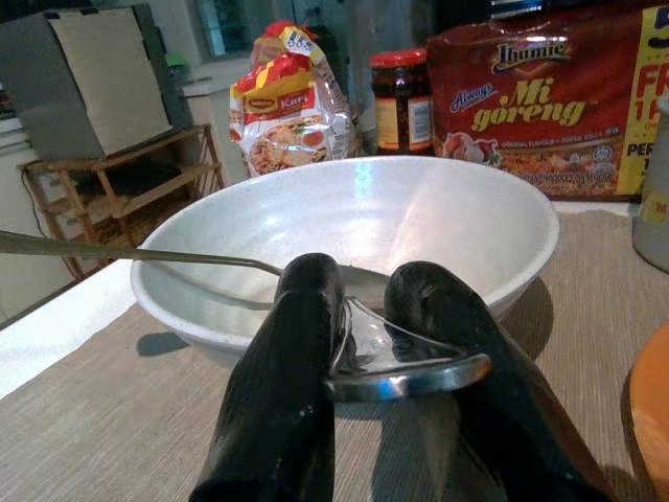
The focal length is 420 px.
Looking at this photo, what's the depth of the bowl at 355,234? Roughly is fine. Tell me briefly. About 24 cm.
Of the spot at pixel 602,200 and the spot at pixel 590,333, is the latter farther from the camera? nope
Which one is farther, camera-wise: the spot at pixel 493,177 or the spot at pixel 570,403? Tell me briefly. The spot at pixel 493,177 sits farther back.
I need to know: is the spot at pixel 431,354 over 5 cm from the camera? yep
Give an estimate of the distance between the spot at pixel 520,228 and the bowl at 355,234. Roughly is fine. Tell me briefly. roughly 10 cm
